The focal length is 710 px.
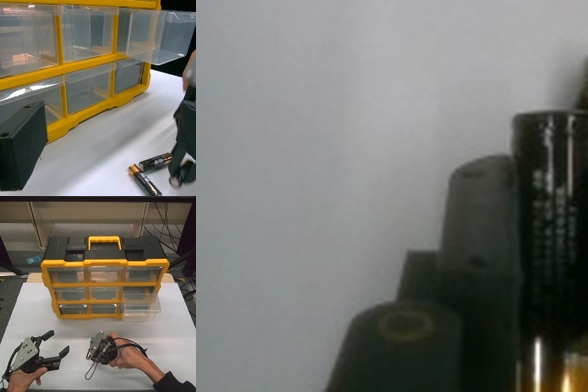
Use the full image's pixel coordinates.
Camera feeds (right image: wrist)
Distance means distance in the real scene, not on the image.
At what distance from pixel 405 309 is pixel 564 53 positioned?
0.269ft

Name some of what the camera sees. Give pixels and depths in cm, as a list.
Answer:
- black-and-gold battery [557,263]: 9.0 cm

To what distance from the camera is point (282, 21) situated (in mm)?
142

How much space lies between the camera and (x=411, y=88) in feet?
0.452

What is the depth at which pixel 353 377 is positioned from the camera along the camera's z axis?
0.063m

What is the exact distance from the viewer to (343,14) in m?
0.141

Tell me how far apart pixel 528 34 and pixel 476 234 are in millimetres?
71

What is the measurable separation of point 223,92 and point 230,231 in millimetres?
27

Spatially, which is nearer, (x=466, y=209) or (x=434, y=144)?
(x=466, y=209)

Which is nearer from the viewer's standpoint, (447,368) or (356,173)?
(447,368)

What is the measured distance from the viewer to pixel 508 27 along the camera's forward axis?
5.43 inches

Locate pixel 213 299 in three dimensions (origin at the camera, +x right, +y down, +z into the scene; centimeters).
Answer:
(-3.2, 1.9, 13.5)

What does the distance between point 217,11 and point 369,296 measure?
0.063 m

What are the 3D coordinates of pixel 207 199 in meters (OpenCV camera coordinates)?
(-0.034, 0.000, 0.138)

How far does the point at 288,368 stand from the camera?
0.132m

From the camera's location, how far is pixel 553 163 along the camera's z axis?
0.092 m

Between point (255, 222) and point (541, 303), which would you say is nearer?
point (541, 303)

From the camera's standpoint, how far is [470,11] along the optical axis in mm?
139
